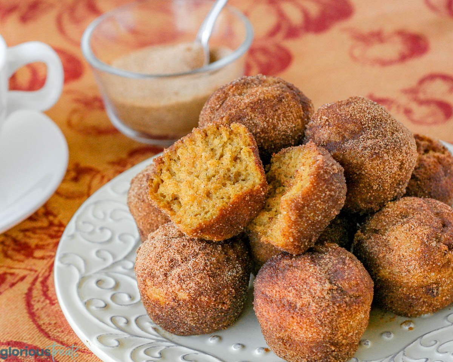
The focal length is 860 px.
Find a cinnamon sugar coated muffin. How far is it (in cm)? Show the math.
Position in the image: (210, 181)
Opposite edges: (171, 220), (253, 139)
Span in pixels = sqrt((253 - 171)^2 + (220 - 139)^2) = 115 px
Actual span: about 4.5 cm
Depth = focal length * actual span / span in pixels = 860 * 4.5 / 115 = 33.7 cm
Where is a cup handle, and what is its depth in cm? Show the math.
Position in the image: (50, 84)
Opposite edges: (34, 41), (35, 109)
Span in pixels = sqrt((35 - 34)^2 + (109 - 41)^2) = 68 px
Actual span: about 3.8 cm
Depth = focal length * actual span / span in pixels = 860 * 3.8 / 68 = 48.1 cm
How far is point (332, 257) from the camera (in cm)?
32.6
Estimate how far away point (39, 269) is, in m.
0.41
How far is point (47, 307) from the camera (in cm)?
38.6
